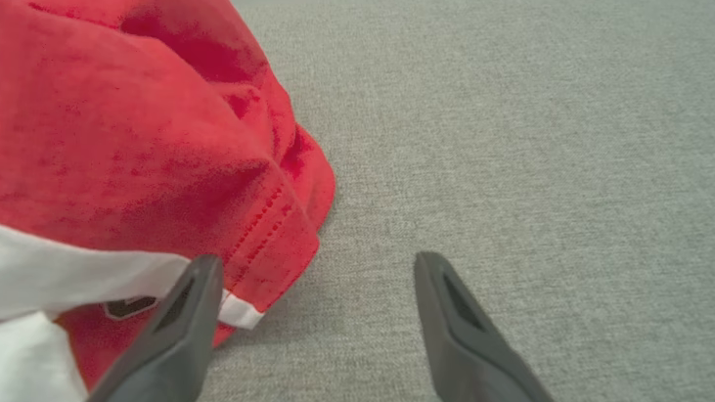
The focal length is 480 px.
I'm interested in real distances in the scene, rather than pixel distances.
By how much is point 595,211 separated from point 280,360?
0.127m

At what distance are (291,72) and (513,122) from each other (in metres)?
0.113

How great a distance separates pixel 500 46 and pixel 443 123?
0.083 m

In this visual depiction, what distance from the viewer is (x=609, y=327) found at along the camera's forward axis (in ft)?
0.505

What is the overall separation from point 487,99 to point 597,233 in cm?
8.7

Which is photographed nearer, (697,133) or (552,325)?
(552,325)

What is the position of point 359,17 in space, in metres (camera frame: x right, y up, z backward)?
(0.000, 0.114, -0.307)

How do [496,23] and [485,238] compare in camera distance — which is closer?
[485,238]

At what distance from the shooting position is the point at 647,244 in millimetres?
177

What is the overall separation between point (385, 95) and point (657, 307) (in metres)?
0.142

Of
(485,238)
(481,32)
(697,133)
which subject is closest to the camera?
(485,238)

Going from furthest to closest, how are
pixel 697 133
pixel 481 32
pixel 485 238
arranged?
pixel 481 32 > pixel 697 133 > pixel 485 238

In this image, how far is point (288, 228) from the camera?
137 millimetres

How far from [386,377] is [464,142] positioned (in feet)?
0.369

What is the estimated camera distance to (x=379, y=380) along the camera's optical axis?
5.47 inches

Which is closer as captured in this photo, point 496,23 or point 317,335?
point 317,335

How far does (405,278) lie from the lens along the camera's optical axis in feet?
0.537

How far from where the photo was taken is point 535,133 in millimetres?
220

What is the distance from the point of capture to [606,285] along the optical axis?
0.164m

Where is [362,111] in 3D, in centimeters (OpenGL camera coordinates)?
(0.2, 4.2, -23.1)

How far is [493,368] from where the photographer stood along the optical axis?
3.09 inches

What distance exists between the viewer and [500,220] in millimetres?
183

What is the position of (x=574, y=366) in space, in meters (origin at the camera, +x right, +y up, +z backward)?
(0.063, -0.048, -0.145)
